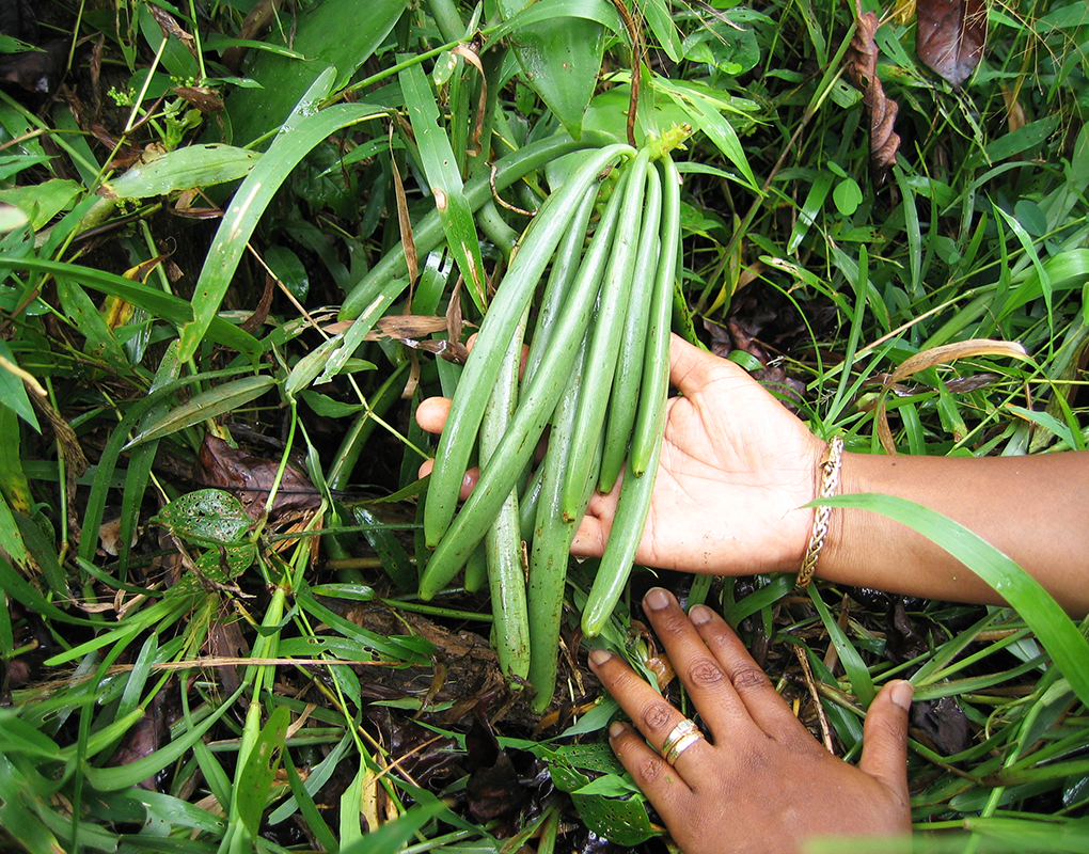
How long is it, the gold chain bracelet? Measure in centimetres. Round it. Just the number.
7
